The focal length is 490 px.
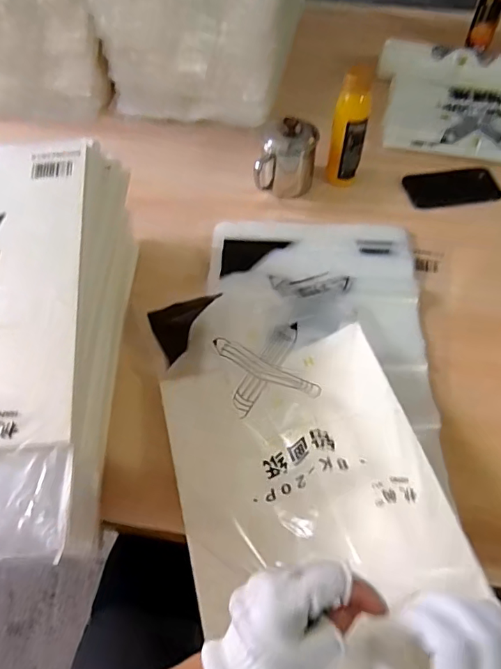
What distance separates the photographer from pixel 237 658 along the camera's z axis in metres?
0.327

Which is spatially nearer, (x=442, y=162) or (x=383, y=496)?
(x=383, y=496)

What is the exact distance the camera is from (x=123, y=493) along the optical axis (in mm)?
533

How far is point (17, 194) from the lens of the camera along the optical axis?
52.9 cm

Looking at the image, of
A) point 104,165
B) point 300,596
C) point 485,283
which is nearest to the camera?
point 300,596

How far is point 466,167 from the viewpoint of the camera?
0.813 m

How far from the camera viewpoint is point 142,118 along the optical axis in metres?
0.892

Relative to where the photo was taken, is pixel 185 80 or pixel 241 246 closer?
pixel 241 246

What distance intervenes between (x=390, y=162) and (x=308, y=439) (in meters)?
0.551

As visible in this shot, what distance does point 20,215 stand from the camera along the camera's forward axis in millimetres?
515

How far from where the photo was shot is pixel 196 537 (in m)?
0.476

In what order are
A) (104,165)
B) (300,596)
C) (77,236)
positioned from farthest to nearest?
(104,165) > (77,236) > (300,596)

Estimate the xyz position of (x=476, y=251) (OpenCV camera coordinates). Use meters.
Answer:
(0.326, -0.119, 0.711)

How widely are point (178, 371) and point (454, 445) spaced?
14.63 inches

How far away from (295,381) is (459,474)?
0.262 metres

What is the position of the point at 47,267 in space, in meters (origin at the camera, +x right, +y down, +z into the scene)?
(-0.198, -0.065, 0.482)

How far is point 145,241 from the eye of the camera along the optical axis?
0.740 m

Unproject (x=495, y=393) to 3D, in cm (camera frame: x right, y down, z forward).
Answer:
(31.7, 7.6, 63.0)

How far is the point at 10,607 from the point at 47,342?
40.46 inches

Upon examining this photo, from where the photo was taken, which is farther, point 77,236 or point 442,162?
point 442,162

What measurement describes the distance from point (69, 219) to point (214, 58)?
43.8cm

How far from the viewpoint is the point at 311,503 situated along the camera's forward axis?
44.3cm

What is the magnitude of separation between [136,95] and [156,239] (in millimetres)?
297
